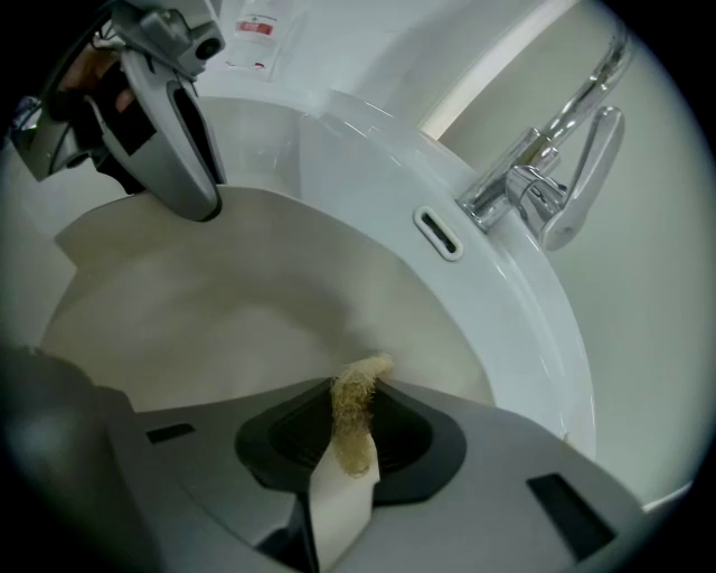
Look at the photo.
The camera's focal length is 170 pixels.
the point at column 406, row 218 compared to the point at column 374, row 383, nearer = the point at column 374, row 383
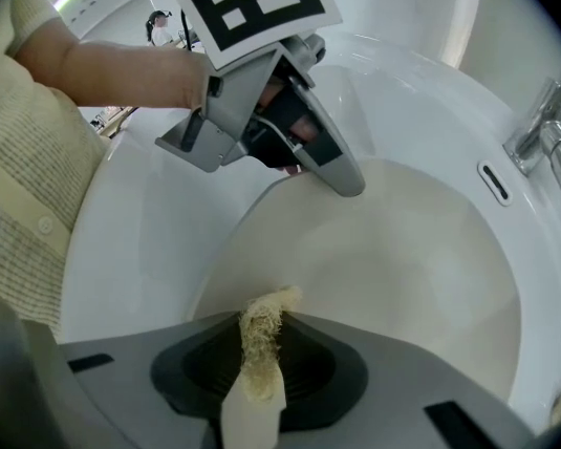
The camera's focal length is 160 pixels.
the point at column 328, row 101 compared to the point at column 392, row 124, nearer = the point at column 392, row 124
